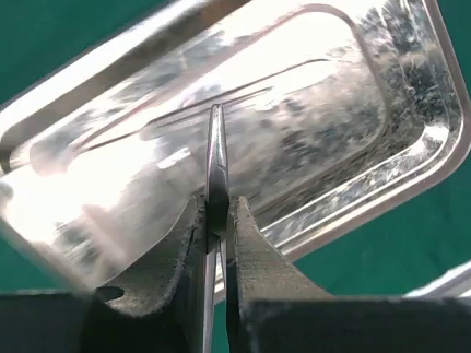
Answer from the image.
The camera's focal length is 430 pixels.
Question: What's the biggest dimension of the steel tray near <317, 37>? No need to be exact.
Answer: 25 cm

Question: Where along the depth axis is the steel tray near <317, 37>, counting from the camera? No need to be exact.
Answer: 21 cm

